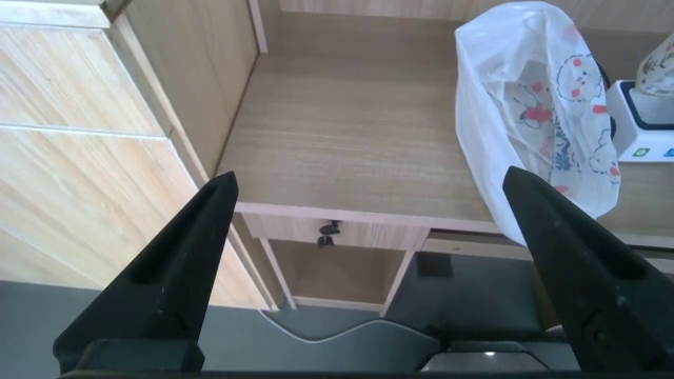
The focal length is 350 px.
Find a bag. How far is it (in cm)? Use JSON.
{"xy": [537, 105], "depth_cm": 56.3}
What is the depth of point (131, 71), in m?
0.316
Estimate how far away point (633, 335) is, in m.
0.072
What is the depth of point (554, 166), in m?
0.494
